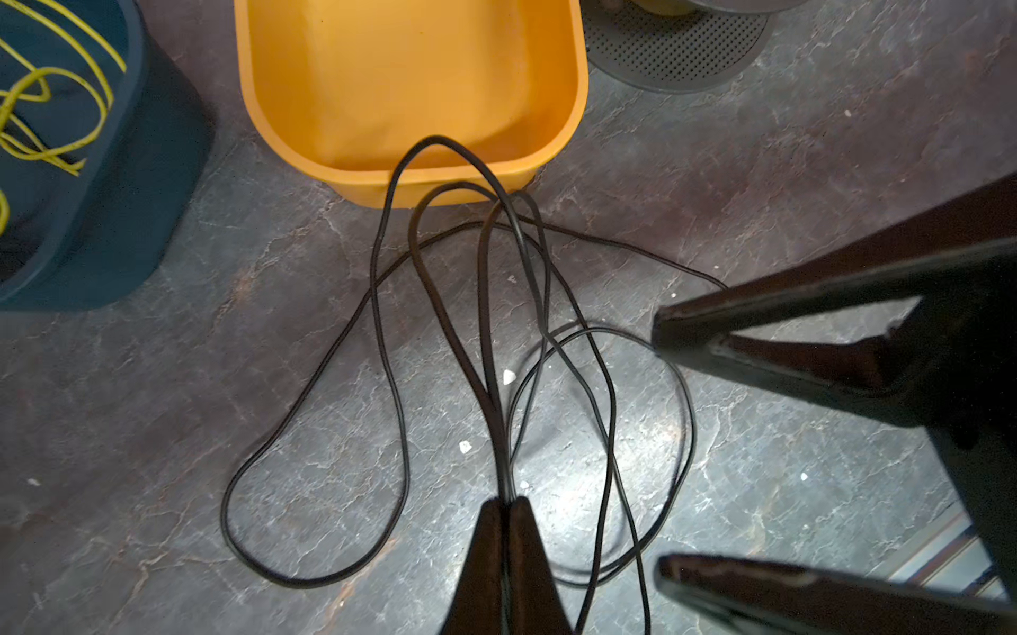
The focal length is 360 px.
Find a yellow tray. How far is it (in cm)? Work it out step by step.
Pixel: (572, 110)
Endpoints: (245, 104), (585, 104)
Size in pixels = 585 − 245 = 340 px
True size ≈ 15.9 cm
Depth = focal length × true size / size in pixels = 360 × 15.9 / 340 = 16.8 cm
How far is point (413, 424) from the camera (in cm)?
22.1
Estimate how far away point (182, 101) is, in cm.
19.0
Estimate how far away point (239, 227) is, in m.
0.22
